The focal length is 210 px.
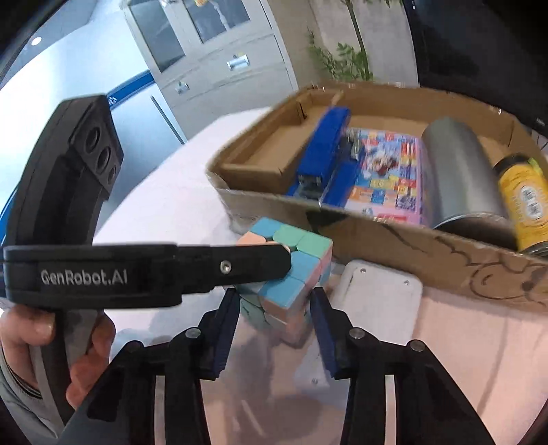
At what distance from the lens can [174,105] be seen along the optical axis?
1.054 meters

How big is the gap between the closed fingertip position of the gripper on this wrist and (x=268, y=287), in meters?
0.016

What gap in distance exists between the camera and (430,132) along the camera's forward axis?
0.177 meters

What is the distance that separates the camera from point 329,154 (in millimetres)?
209

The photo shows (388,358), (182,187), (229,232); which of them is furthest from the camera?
(182,187)

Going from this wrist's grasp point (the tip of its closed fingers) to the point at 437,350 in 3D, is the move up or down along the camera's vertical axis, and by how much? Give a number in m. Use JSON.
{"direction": "down", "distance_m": 0.061}

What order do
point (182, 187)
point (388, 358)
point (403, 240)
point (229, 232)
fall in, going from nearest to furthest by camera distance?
point (388, 358), point (403, 240), point (229, 232), point (182, 187)

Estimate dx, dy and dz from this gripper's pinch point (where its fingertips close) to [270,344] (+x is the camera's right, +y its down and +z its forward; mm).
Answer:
(-6, 62, 48)

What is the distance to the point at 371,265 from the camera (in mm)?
168

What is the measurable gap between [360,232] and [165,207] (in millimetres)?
364

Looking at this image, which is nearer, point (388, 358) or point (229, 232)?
point (388, 358)

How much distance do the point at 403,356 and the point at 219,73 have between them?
1.107 m

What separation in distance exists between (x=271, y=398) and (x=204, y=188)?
342mm

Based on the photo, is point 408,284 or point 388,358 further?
point 408,284

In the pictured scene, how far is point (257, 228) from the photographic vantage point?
0.151 meters

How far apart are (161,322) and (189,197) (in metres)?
0.231

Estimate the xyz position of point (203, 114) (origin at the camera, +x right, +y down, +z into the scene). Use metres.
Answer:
(-0.404, -0.692, 1.013)

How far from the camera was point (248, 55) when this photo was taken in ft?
2.056

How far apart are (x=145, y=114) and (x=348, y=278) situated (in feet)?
5.592

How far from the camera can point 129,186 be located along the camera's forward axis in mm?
1480

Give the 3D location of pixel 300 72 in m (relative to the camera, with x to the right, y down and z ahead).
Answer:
(0.099, -0.654, 0.652)

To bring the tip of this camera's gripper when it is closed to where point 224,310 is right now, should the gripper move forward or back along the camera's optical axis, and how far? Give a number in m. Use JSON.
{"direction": "back", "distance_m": 0.035}

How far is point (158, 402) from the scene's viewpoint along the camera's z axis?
0.122 meters

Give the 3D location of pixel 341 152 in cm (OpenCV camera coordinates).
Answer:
(8.5, -10.8, 24.7)

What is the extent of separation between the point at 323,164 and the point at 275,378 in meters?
0.210

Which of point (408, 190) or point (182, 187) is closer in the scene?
point (408, 190)

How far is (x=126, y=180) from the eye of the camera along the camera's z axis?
1433mm
